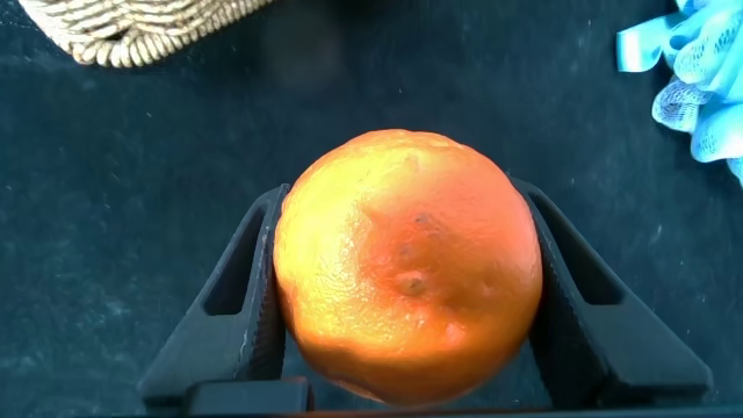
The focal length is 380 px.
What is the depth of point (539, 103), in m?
0.168
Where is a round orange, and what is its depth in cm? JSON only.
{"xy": [409, 260], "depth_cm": 7.4}
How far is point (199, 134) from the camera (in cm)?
13.5
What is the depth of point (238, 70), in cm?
13.9
